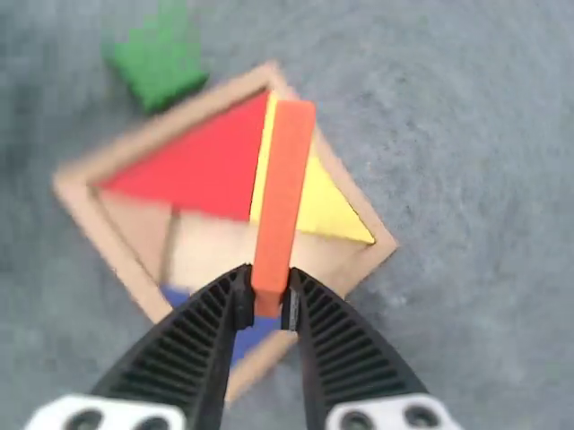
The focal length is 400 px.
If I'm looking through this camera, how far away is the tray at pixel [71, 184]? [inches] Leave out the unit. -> 7.2
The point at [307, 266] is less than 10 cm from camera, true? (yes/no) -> no
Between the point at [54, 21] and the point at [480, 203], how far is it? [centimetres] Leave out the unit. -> 25.9
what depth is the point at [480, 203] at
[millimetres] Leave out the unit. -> 257
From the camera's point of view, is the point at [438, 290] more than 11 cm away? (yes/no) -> yes
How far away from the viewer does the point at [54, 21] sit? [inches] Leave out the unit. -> 7.9
